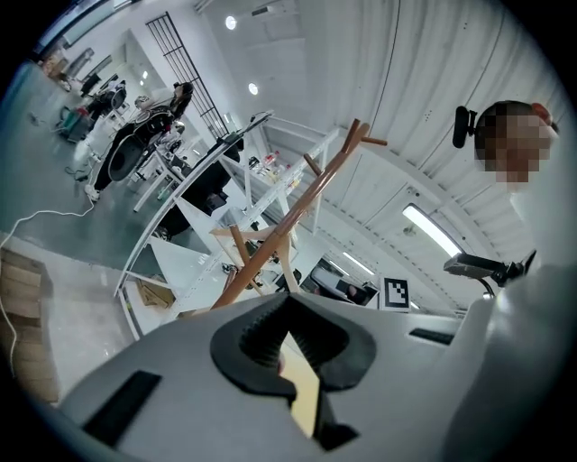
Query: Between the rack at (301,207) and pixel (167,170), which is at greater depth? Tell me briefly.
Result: Pixel (167,170) is further.
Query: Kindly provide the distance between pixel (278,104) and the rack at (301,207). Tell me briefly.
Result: The distance is about 2454 mm.
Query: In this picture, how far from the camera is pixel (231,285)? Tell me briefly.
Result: Roughly 273 mm from the viewpoint.
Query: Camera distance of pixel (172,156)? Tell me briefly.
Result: Depth: 1671 mm.
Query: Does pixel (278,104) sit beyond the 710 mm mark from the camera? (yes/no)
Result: yes
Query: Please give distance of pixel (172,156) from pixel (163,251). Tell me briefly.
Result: 1936 mm
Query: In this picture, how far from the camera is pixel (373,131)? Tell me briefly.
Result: 1196 mm, roughly.
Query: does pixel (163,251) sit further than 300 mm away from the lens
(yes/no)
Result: yes
